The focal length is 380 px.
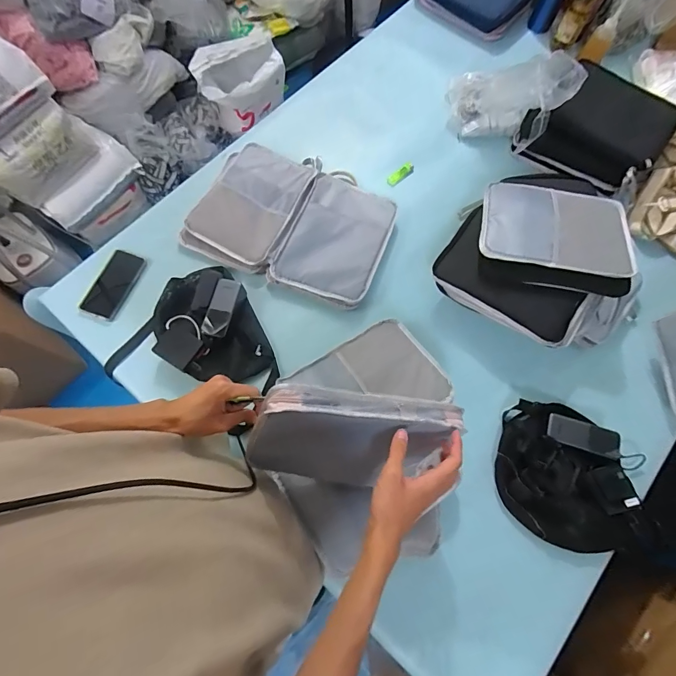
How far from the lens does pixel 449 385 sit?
0.71 m

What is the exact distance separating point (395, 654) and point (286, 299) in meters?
0.70

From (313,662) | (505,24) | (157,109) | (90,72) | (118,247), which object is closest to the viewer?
(313,662)

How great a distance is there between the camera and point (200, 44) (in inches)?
61.60

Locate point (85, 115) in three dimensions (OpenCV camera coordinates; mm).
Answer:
(-954, -840, 1424)

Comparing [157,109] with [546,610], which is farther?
[157,109]

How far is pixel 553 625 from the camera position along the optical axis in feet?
2.17

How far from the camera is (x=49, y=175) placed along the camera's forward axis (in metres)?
1.27

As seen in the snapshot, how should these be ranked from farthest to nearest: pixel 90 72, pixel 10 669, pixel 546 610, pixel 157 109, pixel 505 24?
1. pixel 157 109
2. pixel 90 72
3. pixel 505 24
4. pixel 546 610
5. pixel 10 669

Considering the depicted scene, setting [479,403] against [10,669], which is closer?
[10,669]

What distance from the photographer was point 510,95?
914mm

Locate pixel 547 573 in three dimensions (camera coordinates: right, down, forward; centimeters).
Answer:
(37.8, 42.4, 67.9)

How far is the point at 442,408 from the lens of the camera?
1.770ft

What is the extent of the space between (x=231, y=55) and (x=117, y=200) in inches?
29.36

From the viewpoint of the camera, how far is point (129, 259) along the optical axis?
33.31 inches

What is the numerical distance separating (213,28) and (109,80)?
563 mm

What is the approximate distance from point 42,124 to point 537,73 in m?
1.41

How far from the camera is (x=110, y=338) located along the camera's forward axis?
31.53 inches

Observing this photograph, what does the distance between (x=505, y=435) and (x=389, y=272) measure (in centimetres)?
42.9

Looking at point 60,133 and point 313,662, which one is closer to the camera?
point 313,662

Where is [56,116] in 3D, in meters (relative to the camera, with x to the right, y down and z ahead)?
(-0.886, -0.697, 1.186)

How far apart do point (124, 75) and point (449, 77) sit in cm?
117.1

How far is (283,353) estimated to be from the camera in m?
0.87
